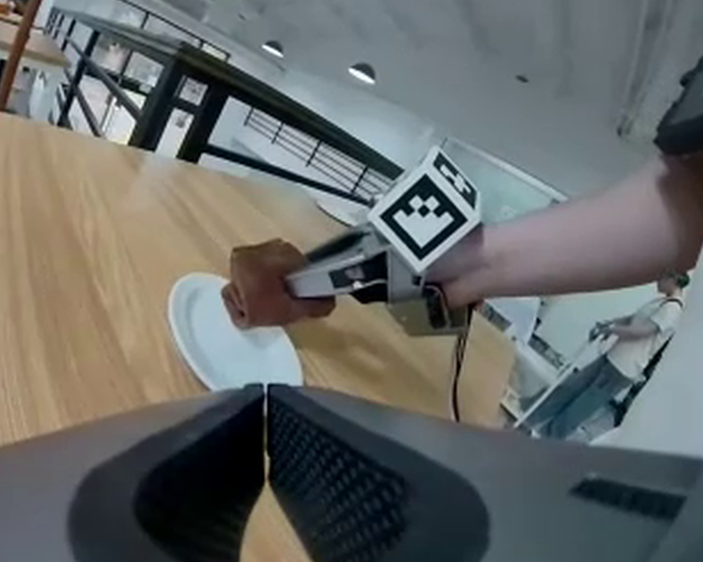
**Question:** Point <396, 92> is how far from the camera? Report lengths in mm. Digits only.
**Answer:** 5389

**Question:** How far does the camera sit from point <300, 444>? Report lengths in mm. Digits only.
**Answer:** 95

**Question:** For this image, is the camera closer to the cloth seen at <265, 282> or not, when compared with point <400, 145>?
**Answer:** Yes

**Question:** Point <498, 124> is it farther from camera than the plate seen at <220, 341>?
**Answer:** Yes

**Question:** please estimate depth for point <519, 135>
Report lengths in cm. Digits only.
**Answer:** 477.2

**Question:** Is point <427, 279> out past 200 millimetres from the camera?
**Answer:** Yes

